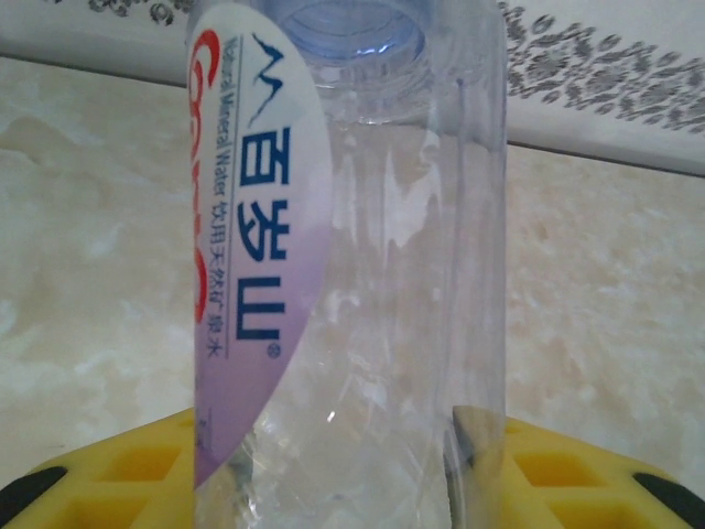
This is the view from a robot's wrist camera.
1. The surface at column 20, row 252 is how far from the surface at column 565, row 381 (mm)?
362 mm
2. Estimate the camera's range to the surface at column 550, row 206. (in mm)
372 mm
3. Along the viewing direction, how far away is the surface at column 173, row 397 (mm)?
234 mm
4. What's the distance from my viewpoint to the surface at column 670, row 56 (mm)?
322 mm
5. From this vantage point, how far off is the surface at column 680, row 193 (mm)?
439 mm
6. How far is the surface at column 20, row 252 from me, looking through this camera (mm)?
232 mm
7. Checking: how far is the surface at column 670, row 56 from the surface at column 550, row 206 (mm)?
135 mm
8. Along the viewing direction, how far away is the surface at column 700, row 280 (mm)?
404 mm
